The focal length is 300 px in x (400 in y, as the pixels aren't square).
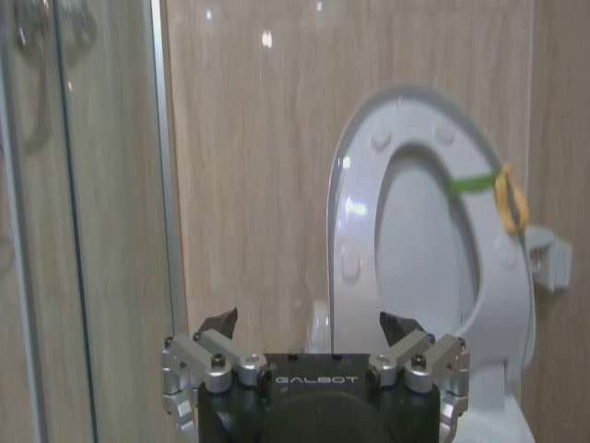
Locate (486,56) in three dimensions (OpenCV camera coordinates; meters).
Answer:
(0.581, -0.383, 0.907)

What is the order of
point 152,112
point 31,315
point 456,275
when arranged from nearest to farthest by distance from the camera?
point 31,315, point 456,275, point 152,112

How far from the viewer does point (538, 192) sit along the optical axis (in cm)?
90.9

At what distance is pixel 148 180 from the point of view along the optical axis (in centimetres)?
80.4

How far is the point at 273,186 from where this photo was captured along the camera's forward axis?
89.2cm

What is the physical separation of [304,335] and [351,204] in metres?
0.42

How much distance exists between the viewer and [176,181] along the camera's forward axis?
88.0 centimetres

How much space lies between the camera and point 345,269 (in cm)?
54.5

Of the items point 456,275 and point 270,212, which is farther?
point 270,212

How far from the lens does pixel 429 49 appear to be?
0.90 meters

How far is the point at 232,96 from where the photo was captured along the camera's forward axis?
2.889ft

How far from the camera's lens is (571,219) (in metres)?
0.82

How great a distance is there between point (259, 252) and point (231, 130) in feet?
0.92

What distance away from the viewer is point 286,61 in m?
0.88

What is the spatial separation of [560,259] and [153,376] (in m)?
1.13

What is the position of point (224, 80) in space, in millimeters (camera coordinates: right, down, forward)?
(-209, -315, 878)

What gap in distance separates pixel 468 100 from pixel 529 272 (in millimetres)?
514

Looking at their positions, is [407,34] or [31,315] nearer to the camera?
[31,315]

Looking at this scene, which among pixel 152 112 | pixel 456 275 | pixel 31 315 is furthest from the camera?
pixel 152 112

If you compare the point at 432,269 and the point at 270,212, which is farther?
the point at 270,212

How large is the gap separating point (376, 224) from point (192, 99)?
59.9 centimetres

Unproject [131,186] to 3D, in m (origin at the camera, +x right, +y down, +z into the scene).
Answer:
(-0.401, -0.069, 0.733)

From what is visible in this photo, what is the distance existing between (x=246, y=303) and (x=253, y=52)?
55.3cm
